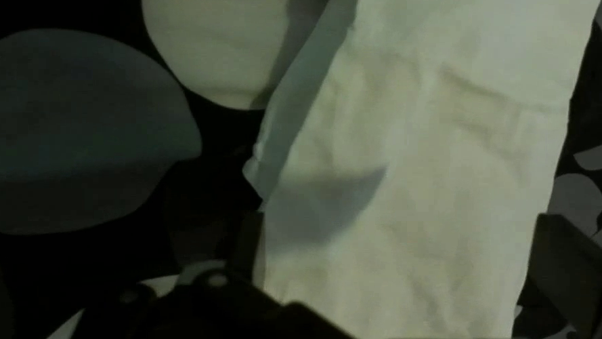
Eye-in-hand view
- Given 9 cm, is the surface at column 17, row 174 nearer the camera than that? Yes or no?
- No
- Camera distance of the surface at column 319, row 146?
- Around 19.4 cm
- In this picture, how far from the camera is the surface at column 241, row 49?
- Around 20.5 cm
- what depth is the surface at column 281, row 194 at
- Around 19.9 cm
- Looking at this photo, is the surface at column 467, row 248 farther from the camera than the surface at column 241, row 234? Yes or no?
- Yes
